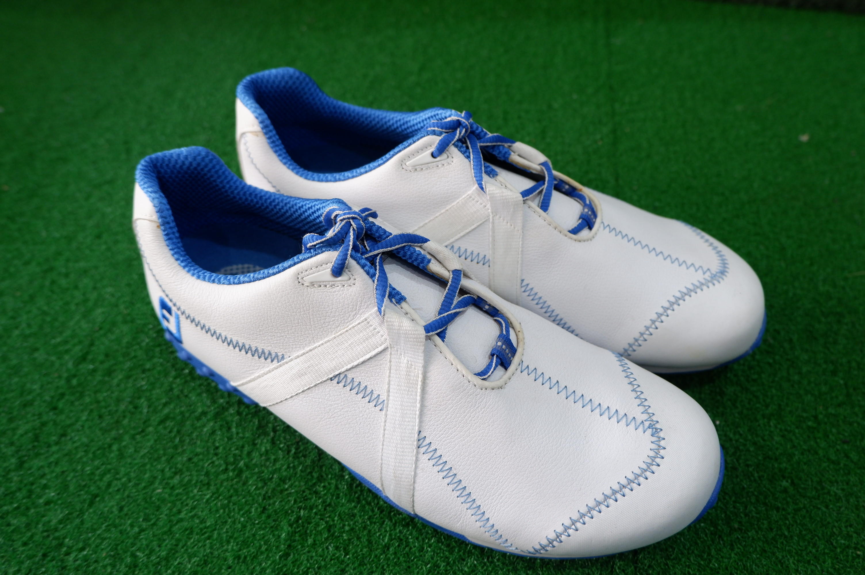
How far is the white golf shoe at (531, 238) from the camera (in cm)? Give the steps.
Opposite edges: (238, 88), (762, 336)
Real size across the view ≈ 30.7 cm
Apparent size = √((762 − 238)² + (336 − 88)²) = 580 px
Focal length ≈ 580 px
Distance = focal length × real size / apparent size = 580 × 30.7 / 580 = 30.7 cm
